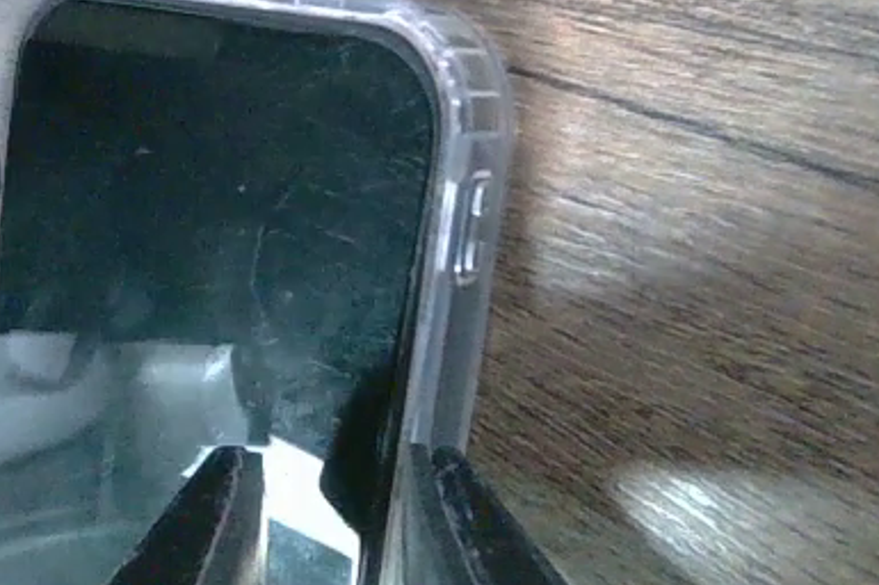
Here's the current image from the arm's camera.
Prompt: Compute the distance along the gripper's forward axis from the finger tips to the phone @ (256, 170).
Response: 0.025 m in the pointing direction.

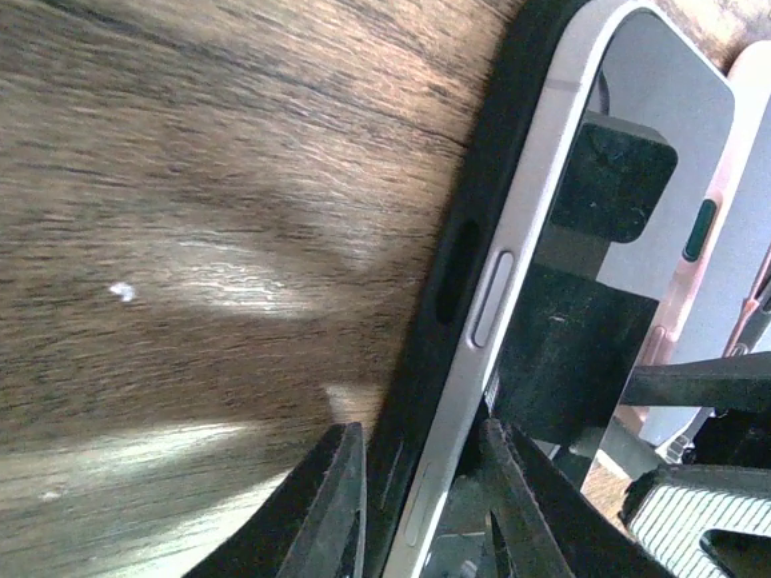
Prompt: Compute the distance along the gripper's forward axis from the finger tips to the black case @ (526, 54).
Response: 0.017 m in the pointing direction.

